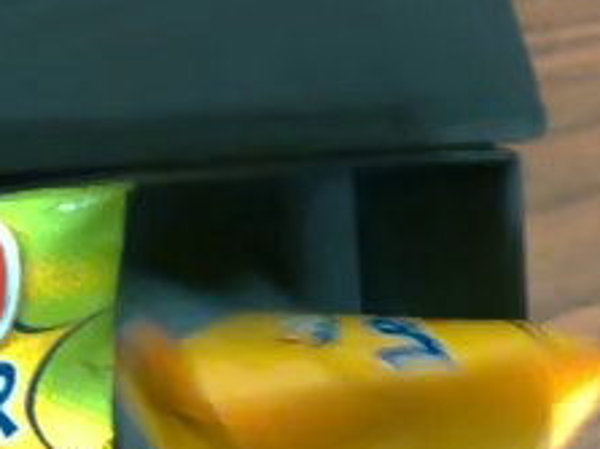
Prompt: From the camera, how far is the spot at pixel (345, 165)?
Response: 0.114 m

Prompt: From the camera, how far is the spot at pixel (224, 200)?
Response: 0.181 m

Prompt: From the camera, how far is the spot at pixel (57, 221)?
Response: 0.166 m

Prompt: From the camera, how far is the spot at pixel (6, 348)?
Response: 0.164 m

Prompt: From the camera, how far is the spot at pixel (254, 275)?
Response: 0.182 m

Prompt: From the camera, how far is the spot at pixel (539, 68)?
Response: 0.203 m

